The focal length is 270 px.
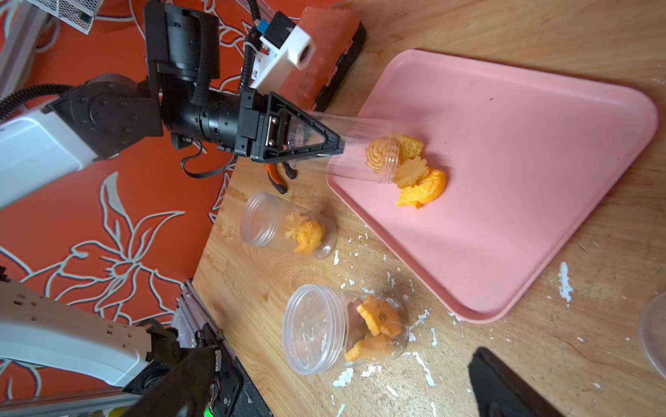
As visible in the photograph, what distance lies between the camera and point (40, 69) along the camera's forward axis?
532mm

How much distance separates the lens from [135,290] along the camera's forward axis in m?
0.695

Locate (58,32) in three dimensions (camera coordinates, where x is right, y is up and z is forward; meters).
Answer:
(-0.530, 0.317, 0.537)

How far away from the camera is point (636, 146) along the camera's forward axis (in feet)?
0.653

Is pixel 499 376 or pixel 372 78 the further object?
pixel 372 78

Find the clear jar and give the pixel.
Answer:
[353, 165]

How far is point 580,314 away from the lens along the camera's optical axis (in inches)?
7.71

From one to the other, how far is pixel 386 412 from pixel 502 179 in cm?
25.1

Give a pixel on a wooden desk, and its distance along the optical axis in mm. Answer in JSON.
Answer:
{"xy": [568, 26], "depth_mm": 257}

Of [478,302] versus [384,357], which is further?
[384,357]

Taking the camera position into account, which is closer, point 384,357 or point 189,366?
point 189,366

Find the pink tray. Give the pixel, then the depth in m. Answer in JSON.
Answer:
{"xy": [526, 162], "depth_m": 0.248}

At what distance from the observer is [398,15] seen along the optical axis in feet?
1.452

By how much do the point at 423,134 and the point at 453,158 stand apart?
0.186 ft

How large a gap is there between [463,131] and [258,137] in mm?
230

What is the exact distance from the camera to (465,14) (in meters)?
0.348

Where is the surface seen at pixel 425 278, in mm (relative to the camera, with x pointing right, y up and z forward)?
(99, -69, 280)

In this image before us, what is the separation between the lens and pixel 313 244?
38.7cm

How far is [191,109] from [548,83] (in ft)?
1.240

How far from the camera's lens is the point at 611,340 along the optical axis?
18.2 centimetres
